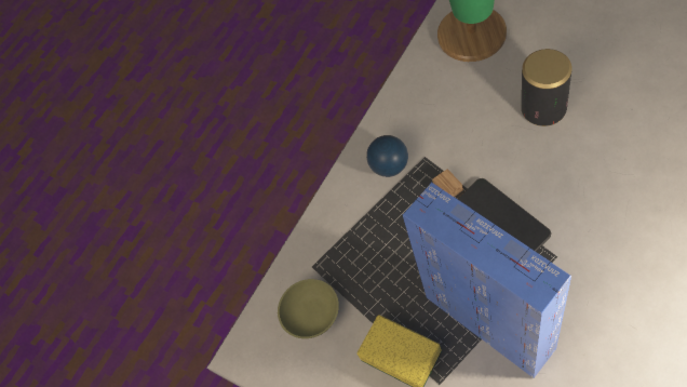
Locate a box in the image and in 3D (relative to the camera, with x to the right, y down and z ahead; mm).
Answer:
[487,279], at (157, 93, 774)

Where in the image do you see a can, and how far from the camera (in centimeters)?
(546,87), 106.0 centimeters

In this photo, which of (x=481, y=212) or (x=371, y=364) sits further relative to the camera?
(x=481, y=212)

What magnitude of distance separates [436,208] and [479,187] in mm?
320

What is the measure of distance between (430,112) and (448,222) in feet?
1.45

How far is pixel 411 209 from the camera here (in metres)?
0.82

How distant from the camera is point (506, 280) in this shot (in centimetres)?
75.4

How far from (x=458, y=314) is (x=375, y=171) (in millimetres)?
272

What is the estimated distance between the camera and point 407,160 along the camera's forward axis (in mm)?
1141

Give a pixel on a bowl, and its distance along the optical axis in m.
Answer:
[308, 308], 1.081 m

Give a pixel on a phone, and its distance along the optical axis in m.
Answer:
(506, 213), 1.082 m

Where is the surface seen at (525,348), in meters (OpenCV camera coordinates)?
(0.226, 0.193, 0.878)

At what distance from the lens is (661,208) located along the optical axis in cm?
104.5

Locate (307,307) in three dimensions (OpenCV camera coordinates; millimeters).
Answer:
(-54, 171, 1082)

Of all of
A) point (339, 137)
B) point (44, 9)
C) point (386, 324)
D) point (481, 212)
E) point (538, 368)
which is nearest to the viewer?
point (538, 368)

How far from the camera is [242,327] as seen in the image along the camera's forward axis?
3.586 ft

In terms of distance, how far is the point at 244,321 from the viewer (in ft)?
3.60

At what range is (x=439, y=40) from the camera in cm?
126.3

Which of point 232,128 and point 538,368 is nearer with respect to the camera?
point 538,368

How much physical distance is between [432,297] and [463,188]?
0.20 metres

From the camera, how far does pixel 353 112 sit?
219.1 cm
